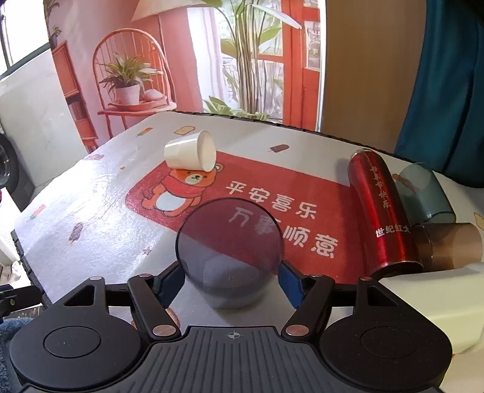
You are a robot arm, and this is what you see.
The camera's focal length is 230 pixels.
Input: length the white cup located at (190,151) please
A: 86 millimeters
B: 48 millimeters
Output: A: 86 millimeters
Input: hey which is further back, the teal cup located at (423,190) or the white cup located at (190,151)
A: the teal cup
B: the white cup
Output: B: the white cup
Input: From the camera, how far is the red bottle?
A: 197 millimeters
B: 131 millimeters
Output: A: 197 millimeters
